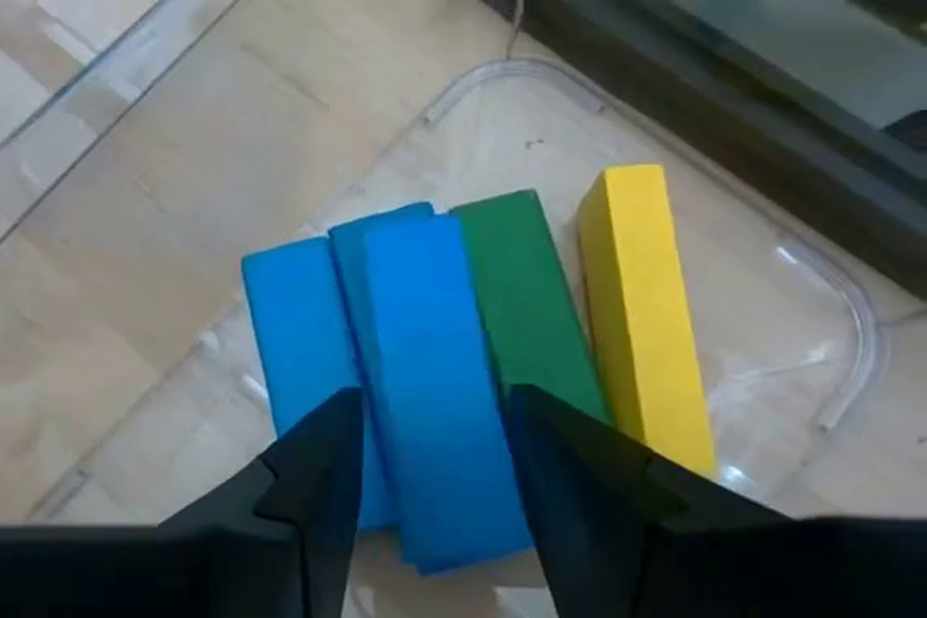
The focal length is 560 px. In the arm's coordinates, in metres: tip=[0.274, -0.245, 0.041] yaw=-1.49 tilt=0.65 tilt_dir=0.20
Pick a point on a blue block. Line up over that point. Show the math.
Blue block: at (428, 387)
Where the gripper would land: (437, 415)
Error right in the image ≈ -0.001 m
Error up in the image ≈ 0.007 m
Image right, in the arm's axes = (cos(yaw), sin(yaw)) = (cos(-1.49), sin(-1.49)) = (0.081, -0.997)
Image up, in the arm's axes = (-sin(yaw), cos(yaw)) = (0.997, 0.081)
Move = error right * image right + error up * image up = -0.001 * (0.081, -0.997) + 0.007 * (0.997, 0.081) = (0.007, 0.002) m
Goal = tip + move = (0.274, -0.245) + (0.007, 0.002) = (0.281, -0.243) m
Distance to move = sqrt(0.007^2 + 0.002^2) = 0.007 m
Already lined up (within 0.02 m)? 0.007 < 0.02, so yes
